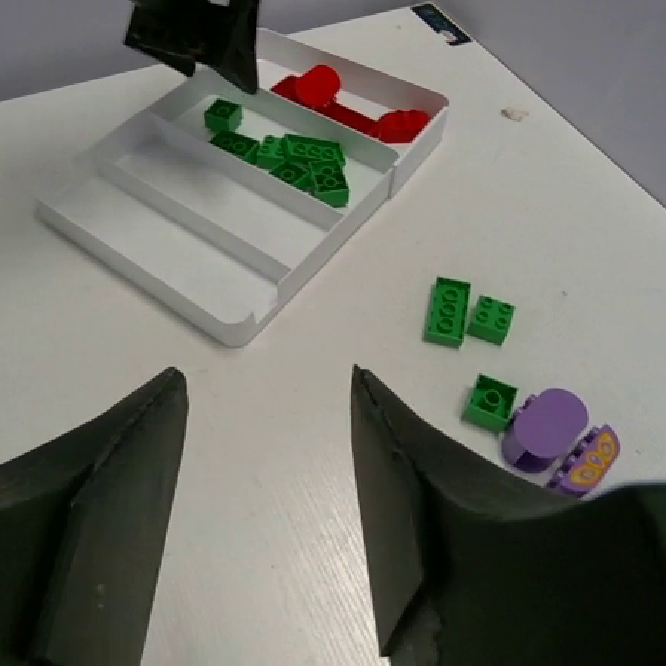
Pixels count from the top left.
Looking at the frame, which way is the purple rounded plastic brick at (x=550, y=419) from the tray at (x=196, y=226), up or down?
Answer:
down
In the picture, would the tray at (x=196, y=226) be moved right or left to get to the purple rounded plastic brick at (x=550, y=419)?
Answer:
right
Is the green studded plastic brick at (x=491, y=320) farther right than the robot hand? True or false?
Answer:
true
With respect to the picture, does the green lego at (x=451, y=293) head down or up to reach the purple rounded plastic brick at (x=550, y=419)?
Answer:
down
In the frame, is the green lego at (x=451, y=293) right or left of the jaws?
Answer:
right
